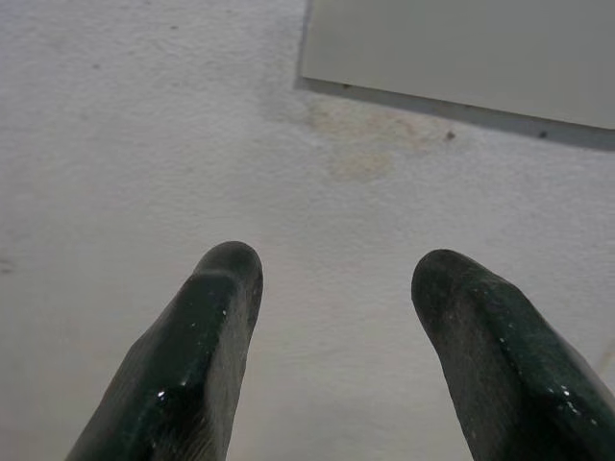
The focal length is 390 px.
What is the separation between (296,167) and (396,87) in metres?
0.072

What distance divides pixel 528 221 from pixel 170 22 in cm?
23.9

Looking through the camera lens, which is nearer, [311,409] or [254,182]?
[254,182]

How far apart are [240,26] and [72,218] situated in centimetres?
17.0

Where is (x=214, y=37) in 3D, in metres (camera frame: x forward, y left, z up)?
(0.204, 0.051, 0.100)

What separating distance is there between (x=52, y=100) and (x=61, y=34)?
3.8cm

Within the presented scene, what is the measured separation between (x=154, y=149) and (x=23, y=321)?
202mm

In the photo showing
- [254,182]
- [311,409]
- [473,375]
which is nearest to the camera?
[473,375]

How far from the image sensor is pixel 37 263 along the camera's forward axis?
0.930 ft

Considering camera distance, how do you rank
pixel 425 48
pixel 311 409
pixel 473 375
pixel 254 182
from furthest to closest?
pixel 311 409
pixel 254 182
pixel 425 48
pixel 473 375

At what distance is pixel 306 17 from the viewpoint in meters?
0.197

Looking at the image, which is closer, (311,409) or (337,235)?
(337,235)

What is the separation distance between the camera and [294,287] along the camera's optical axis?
28.3cm

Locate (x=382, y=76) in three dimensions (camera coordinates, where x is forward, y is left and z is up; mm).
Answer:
(208, -38, 81)

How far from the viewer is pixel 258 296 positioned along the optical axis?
104 mm

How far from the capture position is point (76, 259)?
0.920ft

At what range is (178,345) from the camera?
0.061 metres

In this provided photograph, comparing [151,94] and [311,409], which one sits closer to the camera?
[151,94]

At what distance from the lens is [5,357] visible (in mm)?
339

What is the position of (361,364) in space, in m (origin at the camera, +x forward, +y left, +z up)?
(0.321, -0.041, -0.112)

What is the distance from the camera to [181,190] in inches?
9.78

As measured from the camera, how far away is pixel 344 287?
0.281 meters

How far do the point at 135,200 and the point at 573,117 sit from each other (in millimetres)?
264
